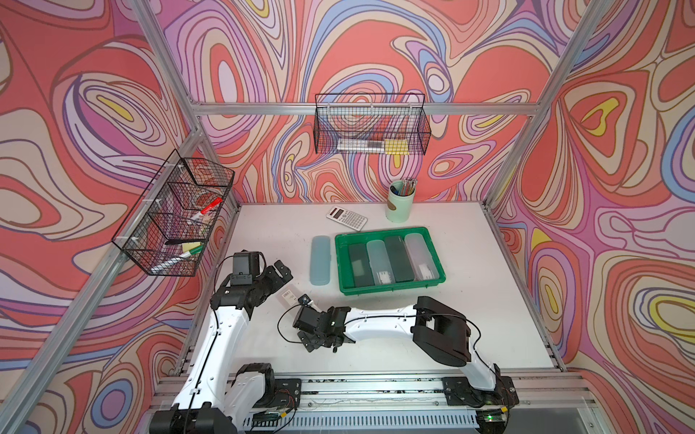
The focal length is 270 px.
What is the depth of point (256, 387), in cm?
60.4
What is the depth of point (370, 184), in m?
1.20
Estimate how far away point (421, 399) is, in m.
0.74
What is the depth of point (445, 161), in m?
1.11
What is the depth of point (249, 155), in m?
1.07
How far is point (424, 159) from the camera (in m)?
1.11
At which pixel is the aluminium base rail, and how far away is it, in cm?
(355, 406), 73.4 cm
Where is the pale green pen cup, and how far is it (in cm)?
(399, 208), 109.9 cm
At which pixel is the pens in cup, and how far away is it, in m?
(408, 185), 1.062 m
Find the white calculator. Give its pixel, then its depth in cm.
(354, 221), 115.0 cm
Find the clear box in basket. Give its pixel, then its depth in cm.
(346, 145), 83.2 cm
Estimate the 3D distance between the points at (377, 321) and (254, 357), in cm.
48.7
